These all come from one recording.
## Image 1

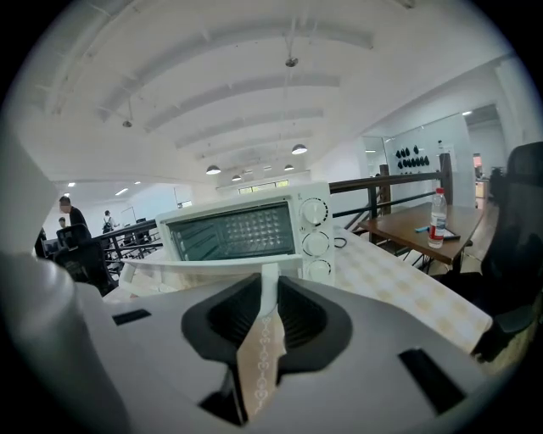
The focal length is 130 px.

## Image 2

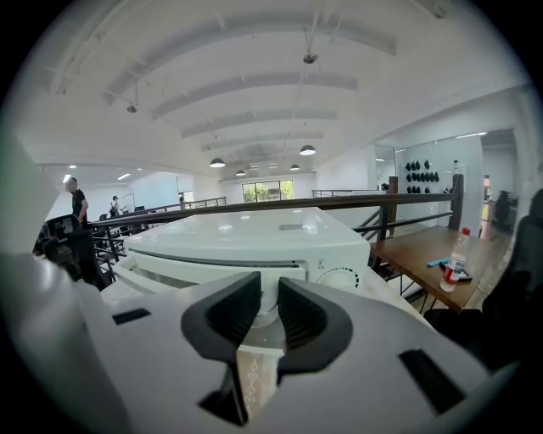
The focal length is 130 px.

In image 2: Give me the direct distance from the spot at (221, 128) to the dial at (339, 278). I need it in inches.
I get 196.6 inches.

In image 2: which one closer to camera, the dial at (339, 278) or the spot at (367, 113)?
The dial at (339, 278), by the look of it.

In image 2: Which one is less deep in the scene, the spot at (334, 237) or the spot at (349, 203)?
The spot at (334, 237) is nearer the lens.

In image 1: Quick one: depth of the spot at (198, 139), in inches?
Somewhere near 152.0 inches.

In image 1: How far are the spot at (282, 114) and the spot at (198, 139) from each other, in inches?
121.9 inches or so.

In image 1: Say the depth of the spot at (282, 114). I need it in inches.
It's roughly 140.6 inches from the lens.

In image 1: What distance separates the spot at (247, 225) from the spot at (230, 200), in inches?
Best guess: 11.2 inches.

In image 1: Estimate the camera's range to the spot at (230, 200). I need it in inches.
Its depth is about 9.6 inches.

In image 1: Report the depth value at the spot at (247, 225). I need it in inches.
Looks like 20.3 inches.

